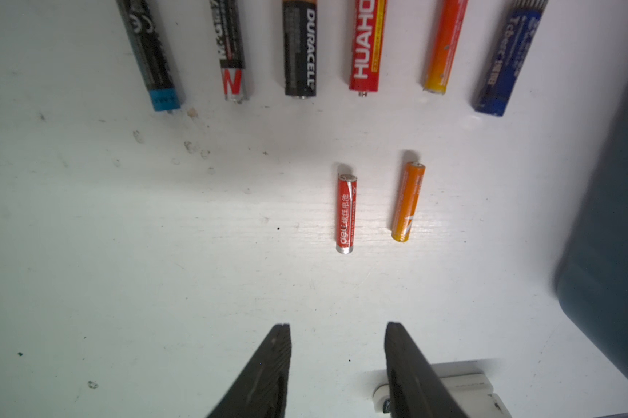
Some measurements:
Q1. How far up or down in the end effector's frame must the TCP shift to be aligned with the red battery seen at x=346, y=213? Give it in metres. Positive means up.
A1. 0.022

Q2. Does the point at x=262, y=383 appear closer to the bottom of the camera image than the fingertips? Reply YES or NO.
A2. YES

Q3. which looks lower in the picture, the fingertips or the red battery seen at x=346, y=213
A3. the fingertips

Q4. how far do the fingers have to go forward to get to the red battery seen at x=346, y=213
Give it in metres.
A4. 0.051

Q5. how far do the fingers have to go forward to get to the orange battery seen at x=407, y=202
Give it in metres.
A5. 0.056

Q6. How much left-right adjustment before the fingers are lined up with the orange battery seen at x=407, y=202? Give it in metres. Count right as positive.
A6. 0.036

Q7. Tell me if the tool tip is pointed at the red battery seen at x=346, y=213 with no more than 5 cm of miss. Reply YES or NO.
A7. YES

